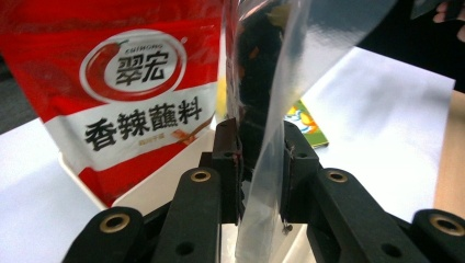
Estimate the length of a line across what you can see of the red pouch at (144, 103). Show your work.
Real size ≈ 15.1 cm
Endpoints: (31, 103), (214, 103)
Apparent size = 214 - 31 = 183 px
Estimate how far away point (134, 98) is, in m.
0.202
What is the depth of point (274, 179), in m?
0.077
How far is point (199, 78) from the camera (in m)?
0.228
